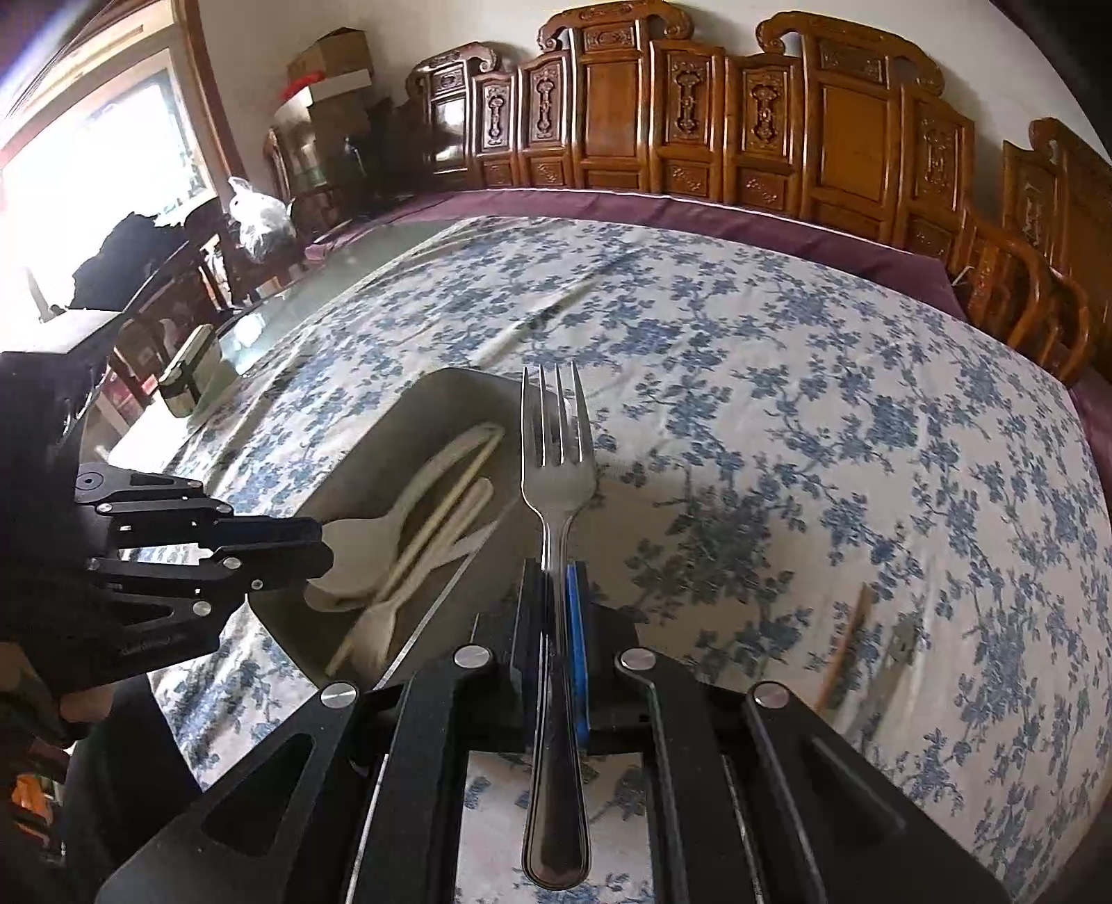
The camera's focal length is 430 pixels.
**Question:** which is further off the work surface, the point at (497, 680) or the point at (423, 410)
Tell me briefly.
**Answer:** Of the point at (497, 680) and the point at (423, 410), the point at (497, 680) is higher.

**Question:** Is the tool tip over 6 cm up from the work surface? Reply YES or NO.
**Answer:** YES.

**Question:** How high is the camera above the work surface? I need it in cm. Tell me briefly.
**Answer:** The camera is 22.0 cm above the work surface.

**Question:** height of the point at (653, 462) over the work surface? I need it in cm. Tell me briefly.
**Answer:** Relative to the work surface, the height of the point at (653, 462) is 0.0 cm.

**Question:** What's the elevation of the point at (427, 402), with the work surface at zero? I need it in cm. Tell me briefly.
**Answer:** Measured up from the work surface, the point at (427, 402) is at 3.8 cm.

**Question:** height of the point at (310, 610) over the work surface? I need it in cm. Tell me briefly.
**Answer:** Measured up from the work surface, the point at (310, 610) is at 2.1 cm.

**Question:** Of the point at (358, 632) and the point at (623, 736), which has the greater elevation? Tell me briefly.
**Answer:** The one that's higher is the point at (623, 736).

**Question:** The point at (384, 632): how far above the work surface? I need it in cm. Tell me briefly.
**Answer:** Measured up from the work surface, the point at (384, 632) is at 1.6 cm.

